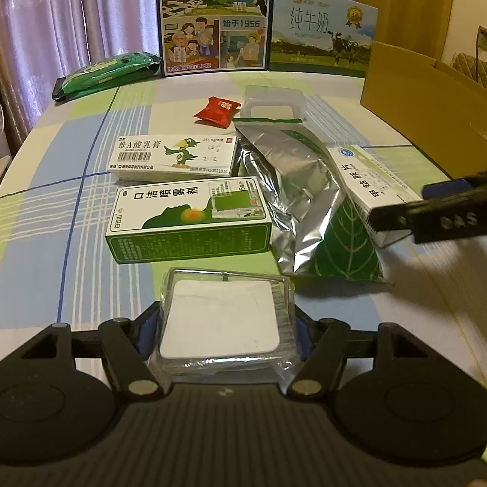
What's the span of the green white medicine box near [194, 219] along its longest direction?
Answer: around 4 inches
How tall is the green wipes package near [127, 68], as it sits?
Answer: around 2 inches
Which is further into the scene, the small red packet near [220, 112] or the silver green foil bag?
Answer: the small red packet
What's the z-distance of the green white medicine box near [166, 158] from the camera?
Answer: around 9 inches
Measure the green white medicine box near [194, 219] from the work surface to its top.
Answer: around 1 inch
